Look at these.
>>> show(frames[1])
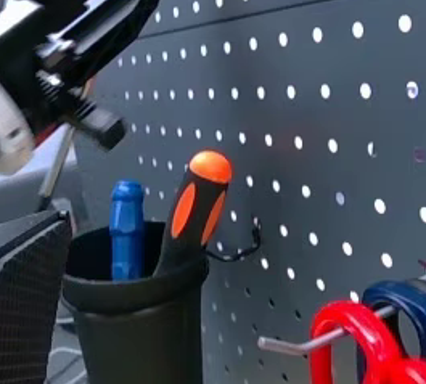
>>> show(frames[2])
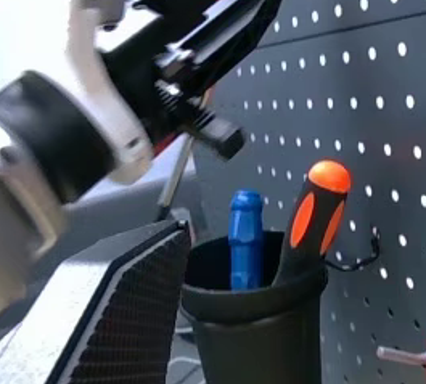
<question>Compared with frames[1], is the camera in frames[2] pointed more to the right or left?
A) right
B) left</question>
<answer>B) left</answer>
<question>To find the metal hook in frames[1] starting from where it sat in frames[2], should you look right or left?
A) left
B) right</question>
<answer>A) left</answer>
